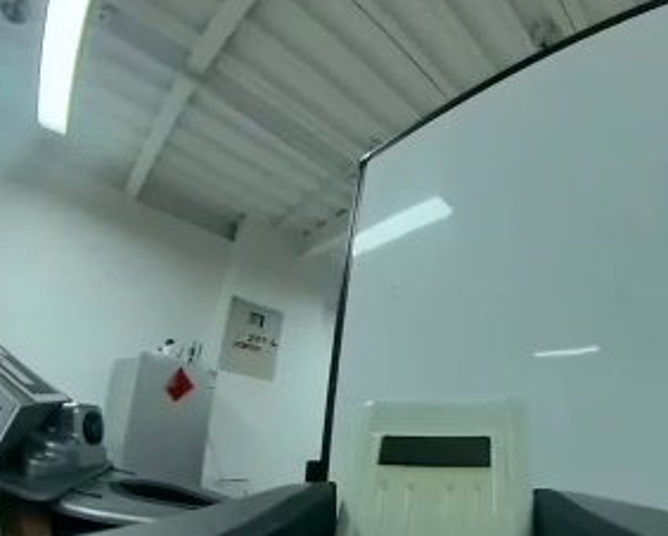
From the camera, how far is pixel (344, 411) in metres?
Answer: ~0.47 m
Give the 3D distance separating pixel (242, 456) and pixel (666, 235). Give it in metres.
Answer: ~2.70 m
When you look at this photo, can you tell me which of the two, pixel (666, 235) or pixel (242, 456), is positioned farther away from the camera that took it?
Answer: pixel (242, 456)
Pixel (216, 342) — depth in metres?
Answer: ~2.55 m
